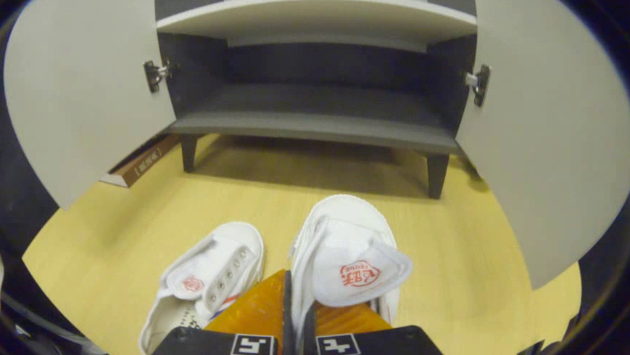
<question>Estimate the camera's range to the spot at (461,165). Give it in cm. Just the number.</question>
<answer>43.9</answer>
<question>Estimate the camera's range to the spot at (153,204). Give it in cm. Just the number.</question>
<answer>33.5</answer>
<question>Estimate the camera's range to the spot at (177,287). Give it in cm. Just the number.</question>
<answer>15.7</answer>
